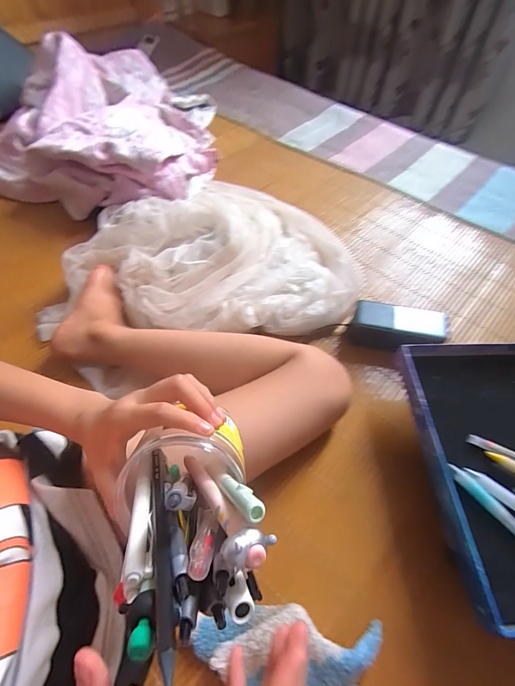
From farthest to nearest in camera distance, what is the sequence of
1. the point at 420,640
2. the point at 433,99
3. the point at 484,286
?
the point at 433,99, the point at 484,286, the point at 420,640

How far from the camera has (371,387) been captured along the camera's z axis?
1.600ft

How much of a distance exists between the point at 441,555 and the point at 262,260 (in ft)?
1.53

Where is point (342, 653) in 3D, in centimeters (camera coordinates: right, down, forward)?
(7.1, 25.7, 27.3)

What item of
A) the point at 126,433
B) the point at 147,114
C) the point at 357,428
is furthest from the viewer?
the point at 147,114

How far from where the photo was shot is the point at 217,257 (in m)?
0.52

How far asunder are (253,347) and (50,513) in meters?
0.27

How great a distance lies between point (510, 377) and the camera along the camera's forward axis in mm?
400

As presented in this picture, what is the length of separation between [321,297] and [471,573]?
0.37 metres

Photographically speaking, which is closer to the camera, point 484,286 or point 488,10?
point 484,286

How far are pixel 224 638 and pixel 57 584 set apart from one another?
0.522 feet

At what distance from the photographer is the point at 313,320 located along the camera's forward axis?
50.0 centimetres

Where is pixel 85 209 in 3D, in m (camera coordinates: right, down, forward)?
(-0.356, -0.277, 0.684)

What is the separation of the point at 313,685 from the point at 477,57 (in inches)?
59.71

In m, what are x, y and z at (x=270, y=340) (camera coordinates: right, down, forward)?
(0.017, -0.003, 0.433)

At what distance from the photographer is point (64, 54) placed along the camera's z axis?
864mm

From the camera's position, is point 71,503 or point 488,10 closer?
point 71,503

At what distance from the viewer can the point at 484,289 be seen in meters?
0.57

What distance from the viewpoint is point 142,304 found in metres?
0.49

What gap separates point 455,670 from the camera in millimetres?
312

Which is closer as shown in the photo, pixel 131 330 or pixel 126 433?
pixel 126 433

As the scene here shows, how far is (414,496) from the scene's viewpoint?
371mm

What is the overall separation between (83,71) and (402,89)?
114.1 centimetres
